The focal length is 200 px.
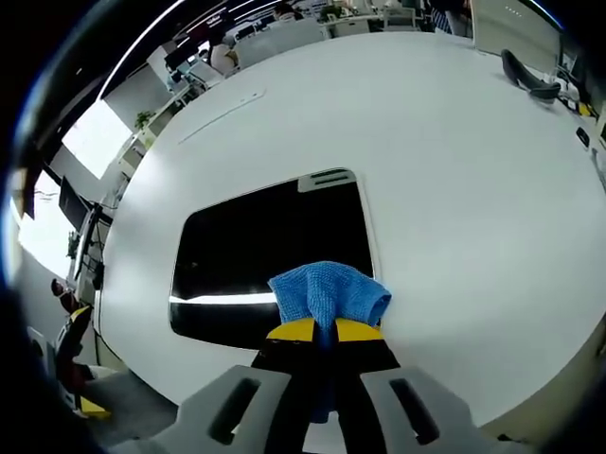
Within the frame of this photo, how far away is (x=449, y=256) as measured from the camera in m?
0.131

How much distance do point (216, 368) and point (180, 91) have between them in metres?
4.785

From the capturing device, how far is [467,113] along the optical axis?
0.191 meters

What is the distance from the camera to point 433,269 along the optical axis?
132 mm

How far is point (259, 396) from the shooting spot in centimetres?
4.5

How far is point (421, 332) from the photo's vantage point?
0.377 feet

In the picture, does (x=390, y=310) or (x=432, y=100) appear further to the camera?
(x=432, y=100)

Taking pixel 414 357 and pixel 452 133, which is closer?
pixel 414 357

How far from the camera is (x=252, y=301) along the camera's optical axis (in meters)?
0.157

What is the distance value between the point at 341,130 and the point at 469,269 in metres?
0.209

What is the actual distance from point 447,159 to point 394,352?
0.623 ft

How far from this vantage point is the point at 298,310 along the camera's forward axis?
0.372ft

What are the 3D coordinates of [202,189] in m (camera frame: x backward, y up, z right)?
(-0.264, 0.062, -0.171)

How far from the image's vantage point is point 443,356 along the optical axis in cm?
10.0

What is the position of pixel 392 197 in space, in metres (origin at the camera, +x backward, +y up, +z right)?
(-0.167, 0.030, 0.069)

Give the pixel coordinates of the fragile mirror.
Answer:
(265,255)

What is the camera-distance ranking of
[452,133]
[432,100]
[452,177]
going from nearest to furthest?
[452,177] → [452,133] → [432,100]

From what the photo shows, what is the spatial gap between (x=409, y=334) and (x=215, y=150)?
385 mm
